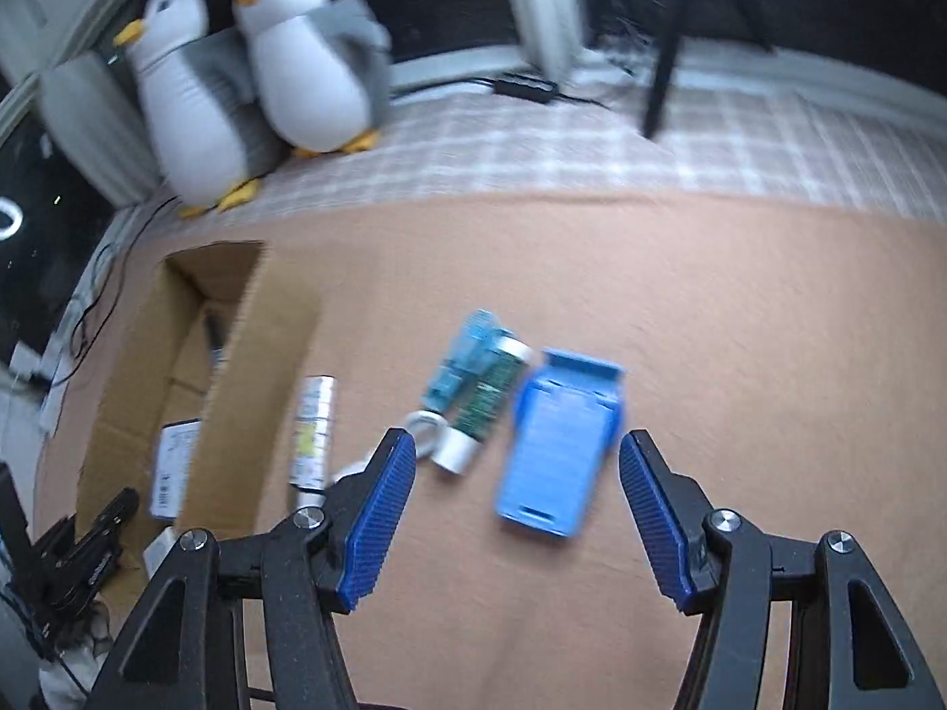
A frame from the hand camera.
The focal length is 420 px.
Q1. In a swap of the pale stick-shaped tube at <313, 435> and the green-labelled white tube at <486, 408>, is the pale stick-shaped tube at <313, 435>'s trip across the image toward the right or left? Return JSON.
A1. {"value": "right"}

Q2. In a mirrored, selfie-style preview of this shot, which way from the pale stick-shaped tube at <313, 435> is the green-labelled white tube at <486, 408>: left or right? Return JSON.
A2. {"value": "left"}

